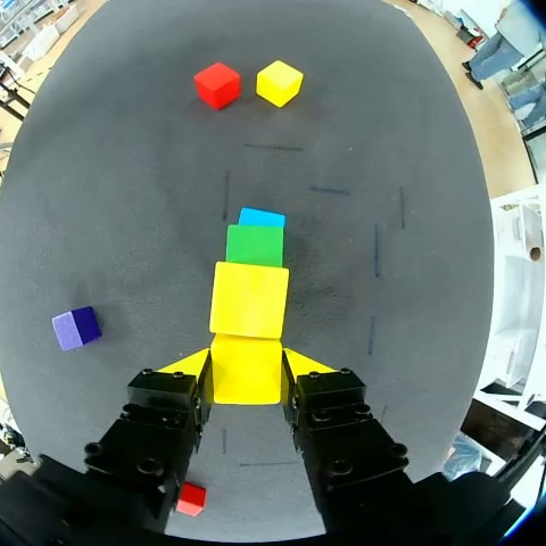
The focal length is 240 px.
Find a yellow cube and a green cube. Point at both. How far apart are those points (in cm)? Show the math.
Yellow cube: at (249, 292), depth: about 9.7 cm
Green cube: at (254, 245), depth: about 12.6 cm
Offset across the image: about 2.2 cm
Depth offset = 12.6 - 9.7 = 2.9 cm
Straight-line distance = sqrt(offset across the image^2 + depth offset^2) = sqrt(2.2^2 + 2.9^2) = 3.6 cm
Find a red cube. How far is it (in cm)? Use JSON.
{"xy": [218, 82], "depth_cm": 15.8}
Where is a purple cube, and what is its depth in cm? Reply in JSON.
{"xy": [74, 327], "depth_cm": 14.7}
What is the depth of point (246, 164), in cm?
18.7
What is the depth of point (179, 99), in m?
0.19
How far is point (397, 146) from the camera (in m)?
0.19
